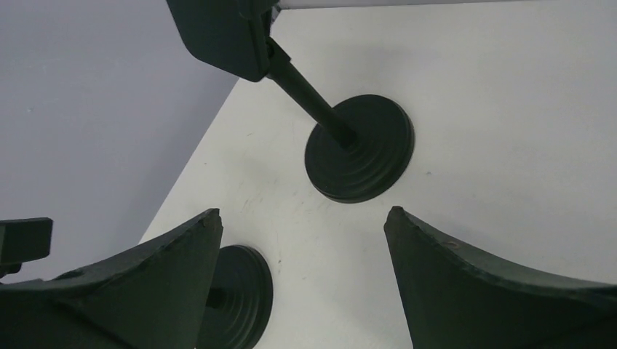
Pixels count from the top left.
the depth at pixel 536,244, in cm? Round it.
I'd say 20 cm.
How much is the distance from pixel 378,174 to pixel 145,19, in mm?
Approximately 371 mm.
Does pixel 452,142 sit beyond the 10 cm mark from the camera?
Yes
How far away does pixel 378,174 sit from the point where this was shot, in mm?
It's 272 mm away.
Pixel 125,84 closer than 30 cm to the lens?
No
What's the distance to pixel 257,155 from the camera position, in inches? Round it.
Close to 16 in.
